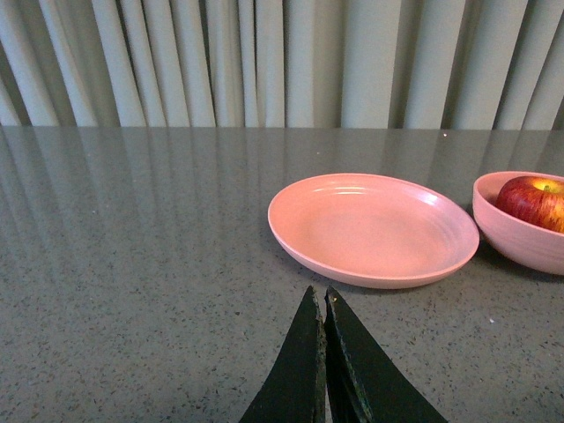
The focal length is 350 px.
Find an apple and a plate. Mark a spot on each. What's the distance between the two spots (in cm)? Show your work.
Apple: pixel (533, 198), depth ≈ 29.9 cm
Plate: pixel (373, 231), depth ≈ 35.6 cm
Difference across the image ≈ 12.7 cm
Depth difference = 35.6 − 29.9 = 5.7 cm
Total distance = √(difference across the image² + depth difference²) = √(12.7² + 5.7²) = 13.9 cm
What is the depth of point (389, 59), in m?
0.651
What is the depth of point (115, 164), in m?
0.536
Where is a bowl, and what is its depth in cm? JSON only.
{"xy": [527, 244], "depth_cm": 27.1}
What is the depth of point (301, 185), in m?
0.402
